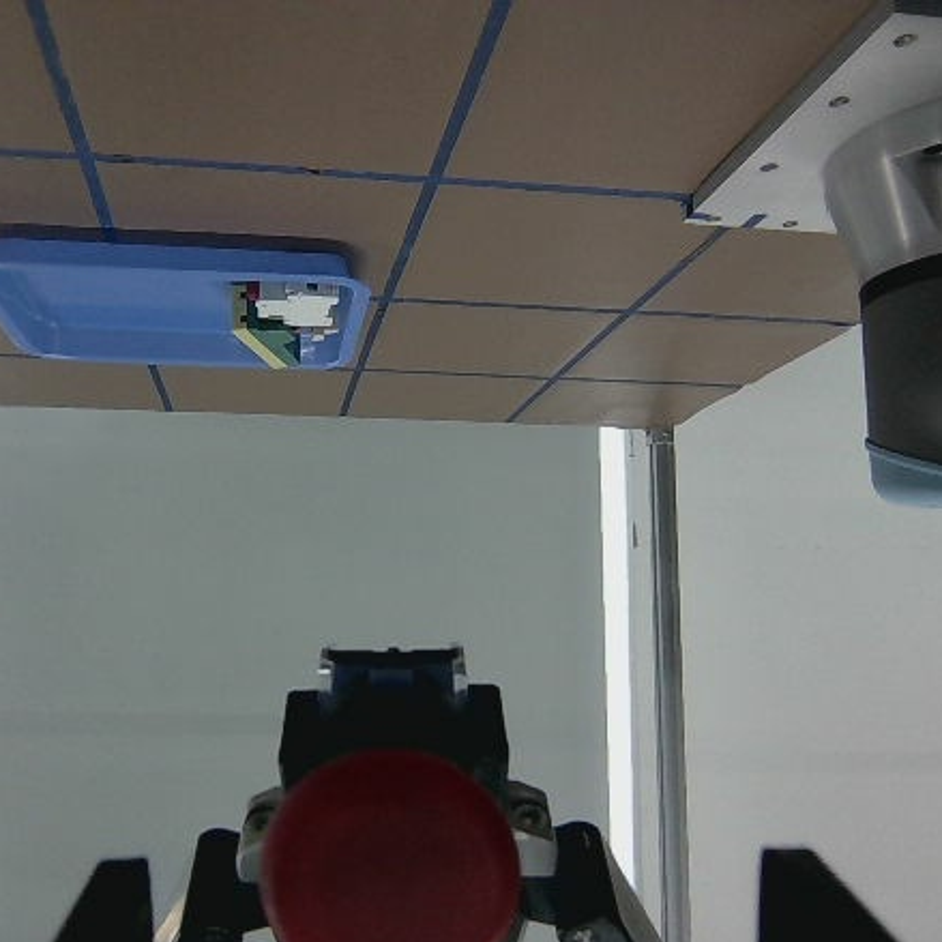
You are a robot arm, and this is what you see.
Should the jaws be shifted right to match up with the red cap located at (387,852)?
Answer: No.
